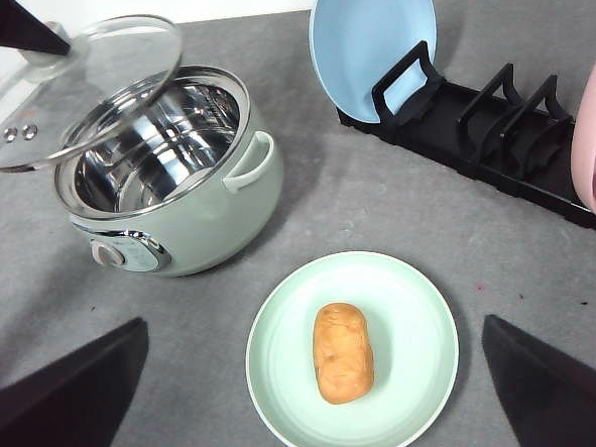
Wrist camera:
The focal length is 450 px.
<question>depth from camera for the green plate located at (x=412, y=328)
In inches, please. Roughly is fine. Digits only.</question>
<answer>17</answer>
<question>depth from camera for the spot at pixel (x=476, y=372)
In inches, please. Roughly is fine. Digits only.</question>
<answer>16</answer>
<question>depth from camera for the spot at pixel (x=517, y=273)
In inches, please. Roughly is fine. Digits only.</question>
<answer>17</answer>
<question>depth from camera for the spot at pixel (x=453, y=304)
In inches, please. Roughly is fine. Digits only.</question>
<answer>17</answer>
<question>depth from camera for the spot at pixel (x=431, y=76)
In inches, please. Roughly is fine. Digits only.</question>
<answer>24</answer>
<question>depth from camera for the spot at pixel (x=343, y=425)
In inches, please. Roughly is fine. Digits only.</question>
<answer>16</answer>
